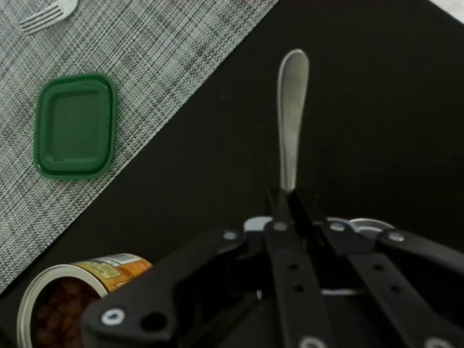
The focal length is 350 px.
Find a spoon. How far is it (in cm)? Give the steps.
Location: (293, 106)
Edge pixels: (277, 119), (301, 122)
Apparent size = √((301 - 277)² + (122 - 119)²) = 24 px
Real size ≈ 1.2 cm
Depth = focal length · real size / apparent size = 350 · 1.2 / 24 = 17.5 cm
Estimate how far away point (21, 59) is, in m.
0.35
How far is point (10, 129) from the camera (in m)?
0.35
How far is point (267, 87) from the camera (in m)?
0.25
